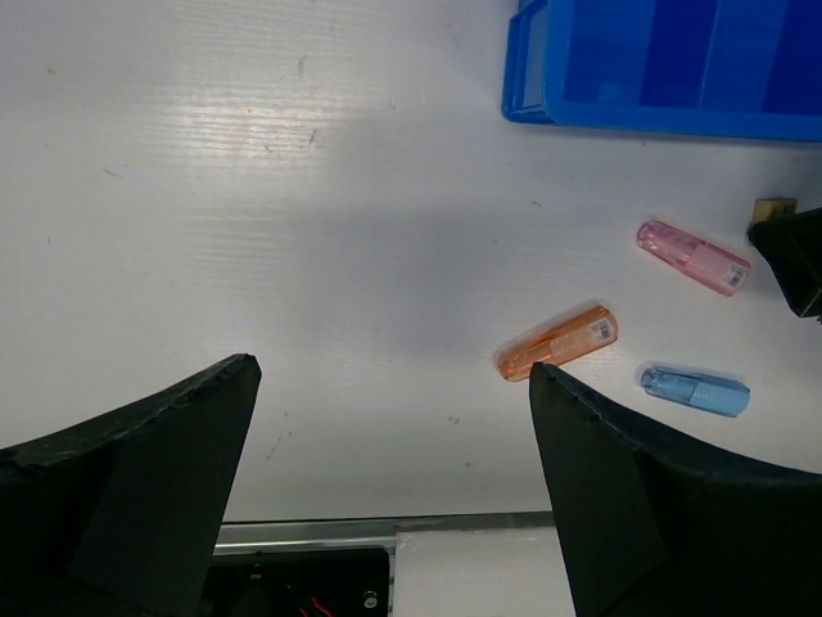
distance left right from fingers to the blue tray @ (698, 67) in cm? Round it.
15 cm to the right
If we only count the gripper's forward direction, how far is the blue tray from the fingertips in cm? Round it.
Approx. 18 cm
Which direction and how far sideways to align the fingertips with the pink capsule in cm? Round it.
21 cm to the right
